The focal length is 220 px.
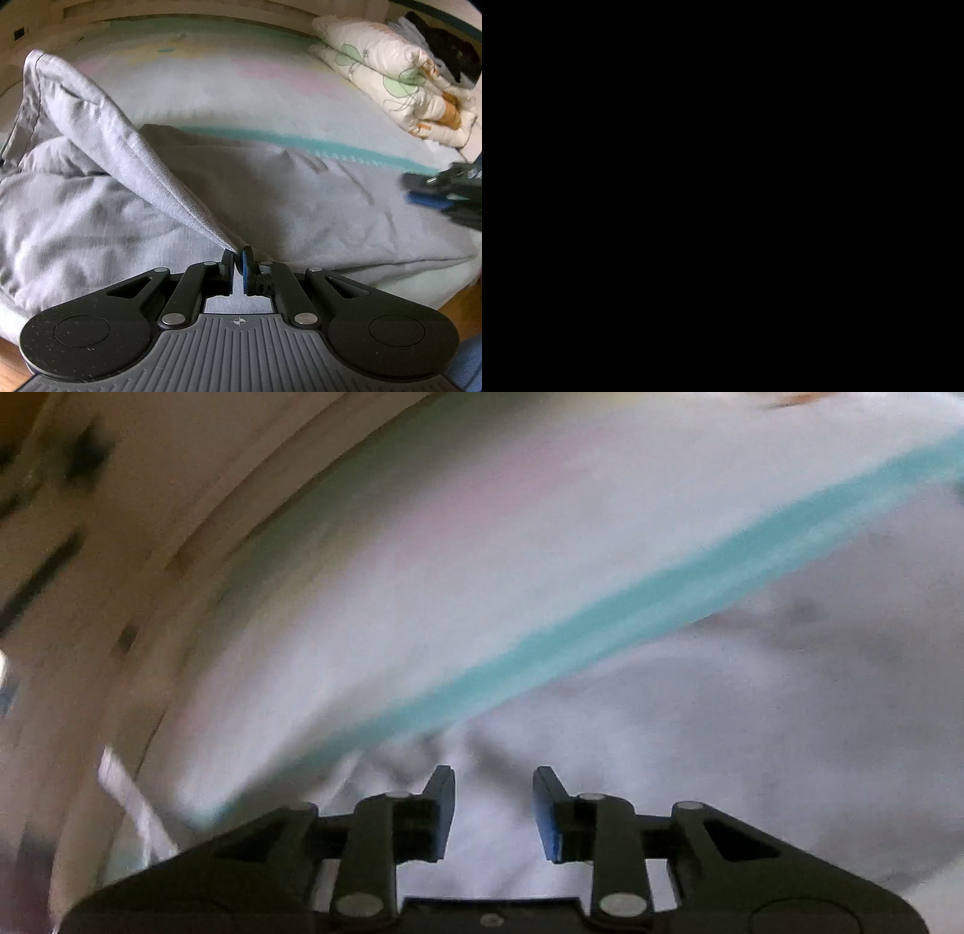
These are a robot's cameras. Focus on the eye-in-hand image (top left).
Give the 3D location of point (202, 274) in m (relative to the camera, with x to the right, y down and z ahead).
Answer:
(-0.018, 0.029, 0.090)

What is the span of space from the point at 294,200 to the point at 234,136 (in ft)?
0.437

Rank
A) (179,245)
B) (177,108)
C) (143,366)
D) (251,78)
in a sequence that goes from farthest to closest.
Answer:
(251,78) > (177,108) > (179,245) > (143,366)

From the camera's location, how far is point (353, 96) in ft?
1.882

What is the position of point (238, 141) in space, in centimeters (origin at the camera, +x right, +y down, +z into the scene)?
(-1.0, -8.9, 30.5)

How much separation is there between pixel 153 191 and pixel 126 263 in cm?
7.3

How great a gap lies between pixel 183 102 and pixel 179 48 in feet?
1.360

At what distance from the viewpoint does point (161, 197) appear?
0.551ft

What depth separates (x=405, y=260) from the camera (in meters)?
0.235

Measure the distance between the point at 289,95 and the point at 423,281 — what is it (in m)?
0.448

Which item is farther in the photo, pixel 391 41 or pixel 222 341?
pixel 391 41

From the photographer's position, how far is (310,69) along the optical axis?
2.129 feet

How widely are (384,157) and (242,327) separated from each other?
1.480ft

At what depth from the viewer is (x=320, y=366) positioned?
0.042m

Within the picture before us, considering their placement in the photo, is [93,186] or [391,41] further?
[391,41]

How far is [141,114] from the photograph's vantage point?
0.314 metres

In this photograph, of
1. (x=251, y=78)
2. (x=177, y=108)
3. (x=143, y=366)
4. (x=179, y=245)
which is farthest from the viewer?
(x=251, y=78)

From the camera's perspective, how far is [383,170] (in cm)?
34.5

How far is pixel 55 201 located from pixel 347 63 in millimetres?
951

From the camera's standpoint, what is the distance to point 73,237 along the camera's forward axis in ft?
0.570

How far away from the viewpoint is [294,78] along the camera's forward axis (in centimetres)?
54.6

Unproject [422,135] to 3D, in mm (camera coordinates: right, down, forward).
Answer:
(572, -227, 528)
